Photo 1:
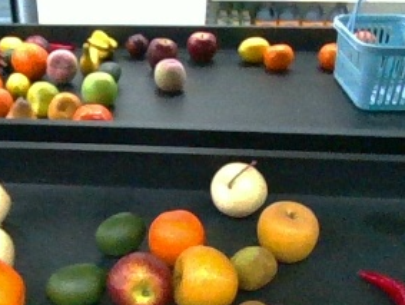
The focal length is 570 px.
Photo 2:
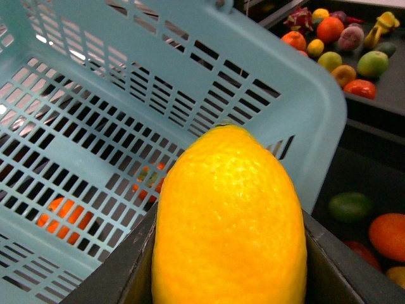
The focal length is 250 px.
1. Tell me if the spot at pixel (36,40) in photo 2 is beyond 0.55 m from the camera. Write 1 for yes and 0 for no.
0
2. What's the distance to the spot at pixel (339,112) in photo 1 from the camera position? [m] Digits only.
1.42
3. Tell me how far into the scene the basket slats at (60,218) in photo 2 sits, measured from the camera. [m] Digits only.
0.31
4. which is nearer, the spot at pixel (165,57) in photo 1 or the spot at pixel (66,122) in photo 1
spot at pixel (66,122) in photo 1
